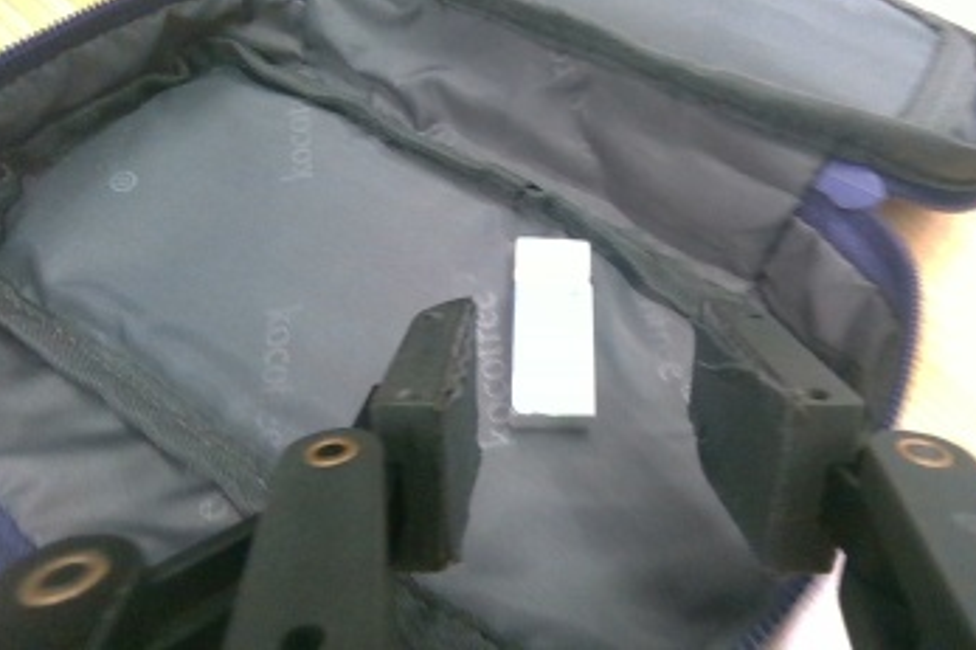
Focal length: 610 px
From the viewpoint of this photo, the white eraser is 13 cm away.
